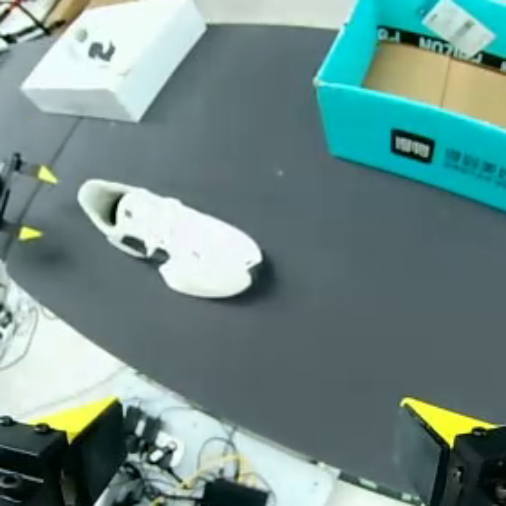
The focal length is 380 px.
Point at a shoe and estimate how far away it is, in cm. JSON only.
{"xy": [210, 259], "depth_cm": 47.6}
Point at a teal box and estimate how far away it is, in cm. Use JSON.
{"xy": [418, 141], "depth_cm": 42.5}
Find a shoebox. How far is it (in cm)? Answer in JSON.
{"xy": [112, 60], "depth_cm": 74.9}
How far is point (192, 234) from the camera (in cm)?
48.0
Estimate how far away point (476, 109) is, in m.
0.51
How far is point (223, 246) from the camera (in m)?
0.48
